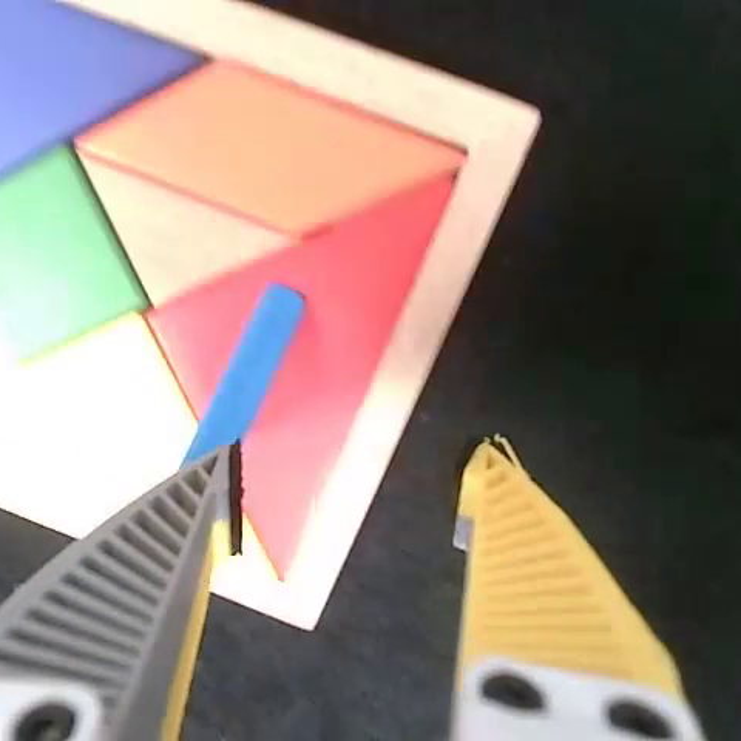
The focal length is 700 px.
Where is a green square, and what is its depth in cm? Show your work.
Pixel: (34, 243)
Opposite edges: (0, 179), (77, 335)
Apparent size = √((77 − 0)² + (335 − 179)²) = 174 px
True size ≈ 3.8 cm
Depth = focal length × true size / apparent size = 700 × 3.8 / 174 = 15.3 cm
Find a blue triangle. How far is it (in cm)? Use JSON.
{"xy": [45, 68], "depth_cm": 14.1}
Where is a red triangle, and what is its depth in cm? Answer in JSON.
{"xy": [354, 270], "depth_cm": 14.4}
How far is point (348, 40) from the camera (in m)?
0.136
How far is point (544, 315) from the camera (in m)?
0.146
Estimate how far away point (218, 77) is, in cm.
13.7
